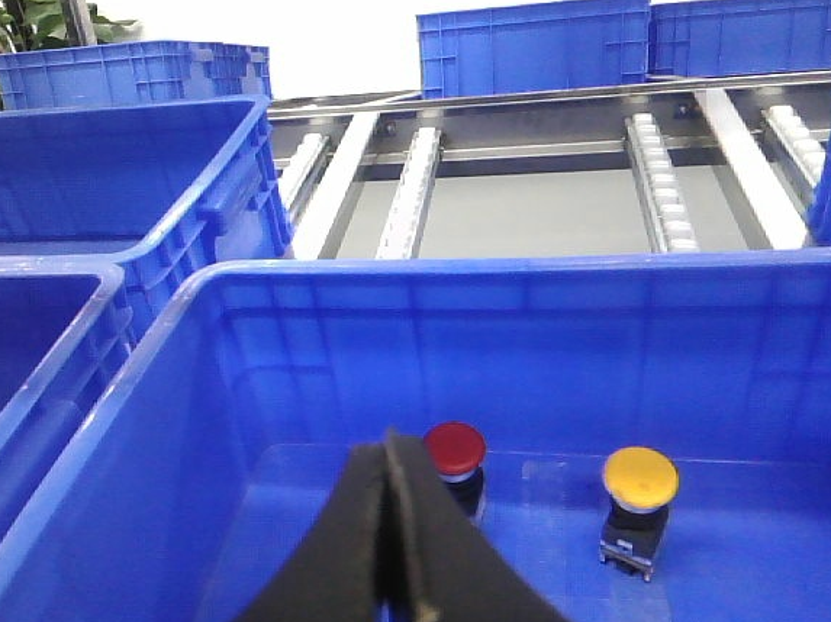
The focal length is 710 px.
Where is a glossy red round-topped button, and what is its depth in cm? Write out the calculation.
Location: (456, 445)
Opposite edges: (445, 424), (469, 472)
Size in the image = √((469 - 445)² + (472 - 424)²) = 54 px
Real size ≈ 3.4 cm
Depth = focal length × real size / size in the image = 710 × 3.4 / 54 = 44.7 cm
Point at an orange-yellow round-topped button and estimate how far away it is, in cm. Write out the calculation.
Location: (640, 476)
Opposite edges: (604, 478), (677, 478)
Size in the image = 677 - 604 = 73 px
Real size ≈ 3.8 cm
Depth = focal length × real size / size in the image = 710 × 3.8 / 73 = 37.0 cm
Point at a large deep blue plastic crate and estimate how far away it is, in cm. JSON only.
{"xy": [134, 73], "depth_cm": 154.8}
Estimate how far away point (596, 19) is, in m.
1.342
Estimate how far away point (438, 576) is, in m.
0.075
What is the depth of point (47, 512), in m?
0.316
